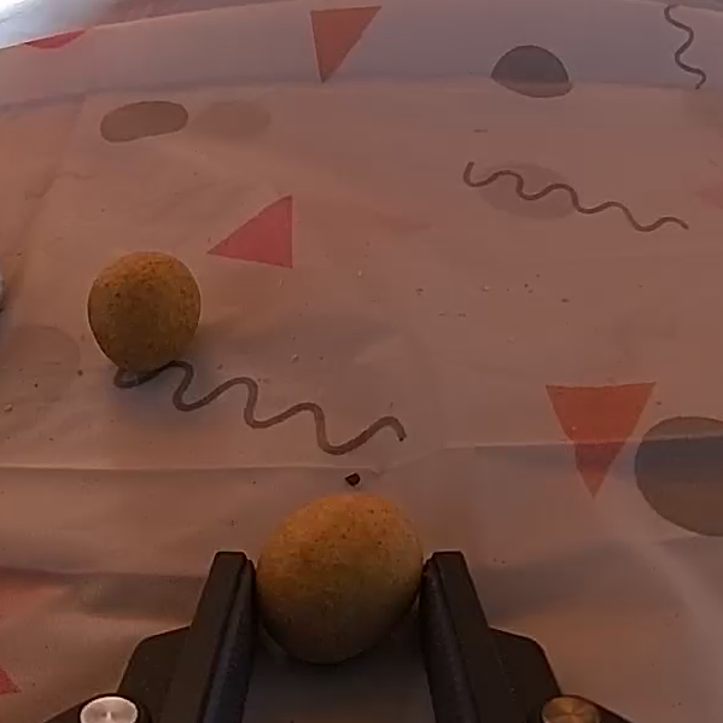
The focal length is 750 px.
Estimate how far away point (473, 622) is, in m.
0.098
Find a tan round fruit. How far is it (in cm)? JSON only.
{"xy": [342, 560], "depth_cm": 11.0}
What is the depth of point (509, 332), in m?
0.170
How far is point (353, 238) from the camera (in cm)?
19.6
